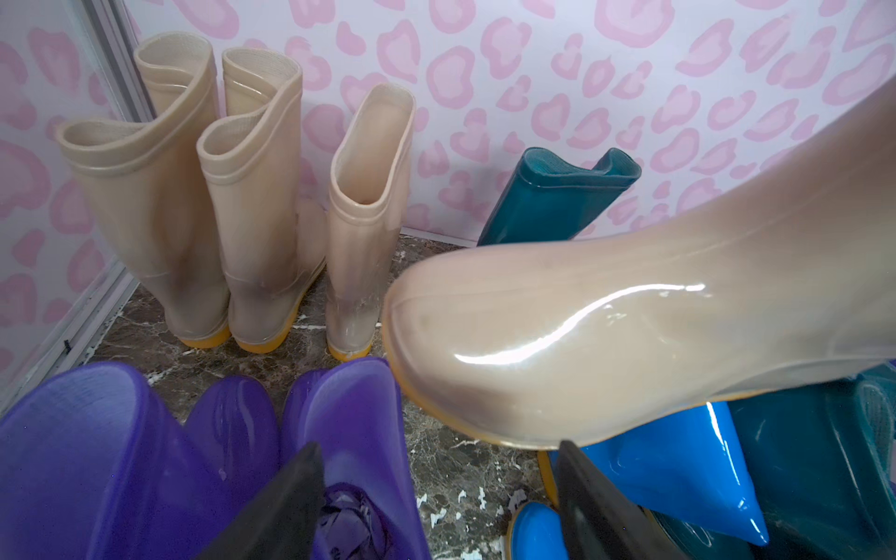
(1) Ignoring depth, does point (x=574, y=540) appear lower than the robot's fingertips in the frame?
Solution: Yes
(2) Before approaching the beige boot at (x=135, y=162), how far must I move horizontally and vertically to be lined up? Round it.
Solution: 17 cm to the left, 6 cm up
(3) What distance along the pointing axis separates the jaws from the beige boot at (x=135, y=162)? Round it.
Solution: About 12 cm
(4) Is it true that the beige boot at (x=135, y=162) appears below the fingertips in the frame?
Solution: No
